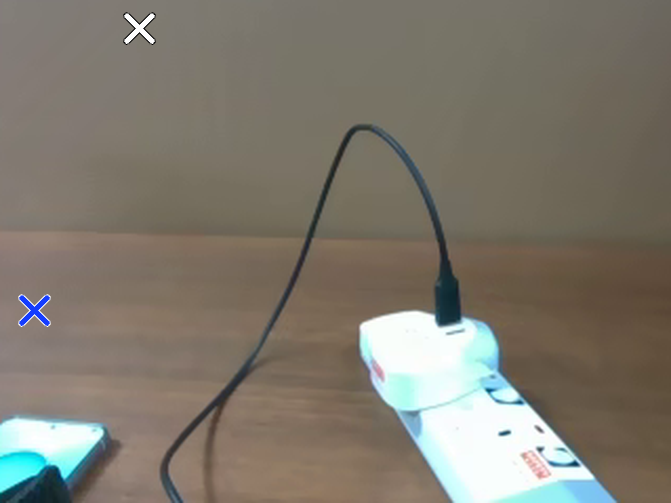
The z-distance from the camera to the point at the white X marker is 619 mm.
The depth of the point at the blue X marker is 557 mm.
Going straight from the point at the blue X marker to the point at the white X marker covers 258 mm.
